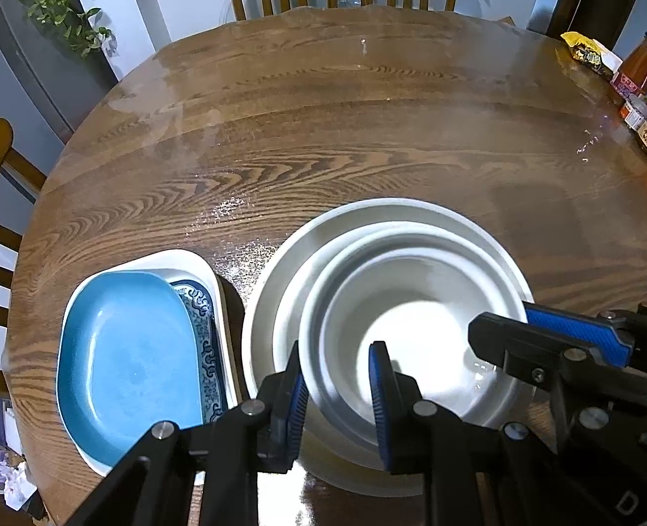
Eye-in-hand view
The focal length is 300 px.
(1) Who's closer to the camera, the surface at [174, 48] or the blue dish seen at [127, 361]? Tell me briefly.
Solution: The blue dish seen at [127, 361] is nearer.
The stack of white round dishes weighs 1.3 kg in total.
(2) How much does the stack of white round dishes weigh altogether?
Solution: The stack of white round dishes weighs 1.3 kg altogether.
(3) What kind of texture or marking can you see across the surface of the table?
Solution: The brown tabletop has a visible wood grain running across it.
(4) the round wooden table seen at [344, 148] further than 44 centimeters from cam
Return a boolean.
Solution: false
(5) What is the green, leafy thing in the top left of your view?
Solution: A plant
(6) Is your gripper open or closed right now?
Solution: It's open
